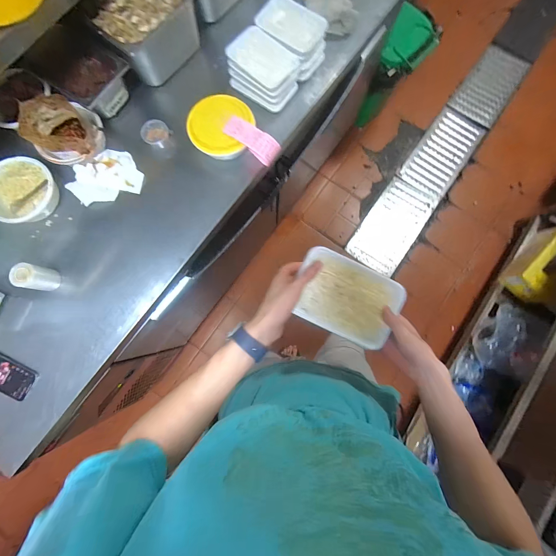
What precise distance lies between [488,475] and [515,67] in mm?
2536

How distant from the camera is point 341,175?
1641 millimetres

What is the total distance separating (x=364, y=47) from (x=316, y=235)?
84.1 centimetres

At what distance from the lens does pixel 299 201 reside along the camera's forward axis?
1509 mm

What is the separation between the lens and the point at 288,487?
0.256 m

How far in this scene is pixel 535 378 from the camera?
2.786ft

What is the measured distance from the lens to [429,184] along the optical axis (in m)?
1.594

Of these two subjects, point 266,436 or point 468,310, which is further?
point 468,310

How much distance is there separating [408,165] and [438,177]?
187 mm

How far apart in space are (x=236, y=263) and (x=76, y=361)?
816 mm

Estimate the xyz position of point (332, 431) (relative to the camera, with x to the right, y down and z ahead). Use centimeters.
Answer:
(6.9, 19.2, 34.1)

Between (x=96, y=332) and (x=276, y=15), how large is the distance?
93.8 cm

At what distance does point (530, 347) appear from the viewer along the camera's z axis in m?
1.098

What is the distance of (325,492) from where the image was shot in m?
0.253

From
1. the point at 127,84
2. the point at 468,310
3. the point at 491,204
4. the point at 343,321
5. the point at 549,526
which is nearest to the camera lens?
the point at 343,321

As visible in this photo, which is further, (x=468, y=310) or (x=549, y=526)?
(x=468, y=310)

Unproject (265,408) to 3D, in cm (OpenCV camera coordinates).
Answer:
(-1.6, 16.8, 35.1)

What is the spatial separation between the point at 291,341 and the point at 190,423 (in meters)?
1.088

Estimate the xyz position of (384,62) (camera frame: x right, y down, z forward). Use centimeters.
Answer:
(47.0, -95.3, 120.8)

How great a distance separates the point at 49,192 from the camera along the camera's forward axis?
27.57 inches

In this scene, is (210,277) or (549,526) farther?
(210,277)

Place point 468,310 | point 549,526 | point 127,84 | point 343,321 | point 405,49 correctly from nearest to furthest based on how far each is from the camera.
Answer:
point 343,321
point 549,526
point 127,84
point 405,49
point 468,310

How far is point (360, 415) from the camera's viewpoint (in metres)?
0.411
